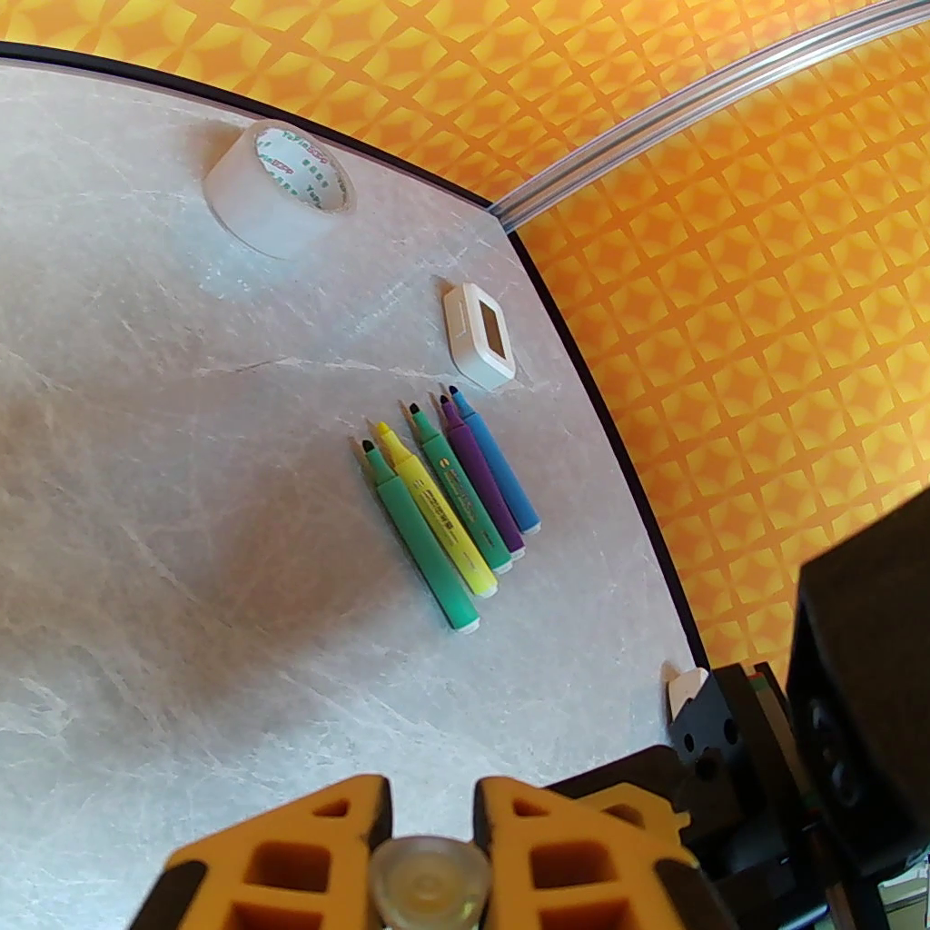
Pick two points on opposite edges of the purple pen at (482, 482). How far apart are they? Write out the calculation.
Actual size ~ 12.1 cm
Edge pixels: (440, 398), (520, 556)
Size in the image = sqrt((520 - 440)**2 + (556 - 398)**2) = 177 px
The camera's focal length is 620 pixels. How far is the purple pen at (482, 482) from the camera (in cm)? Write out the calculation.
Distance from the camera = focal length * actual size / size in the image = 620 * 12.1 / 177 = 42.4 cm
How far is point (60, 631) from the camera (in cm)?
18.3
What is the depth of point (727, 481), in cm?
68.6
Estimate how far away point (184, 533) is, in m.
0.240
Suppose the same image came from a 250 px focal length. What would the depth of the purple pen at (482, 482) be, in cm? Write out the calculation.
Distance from the camera = focal length * actual size / size in the image = 250 * 12.1 / 177 = 17.1 cm
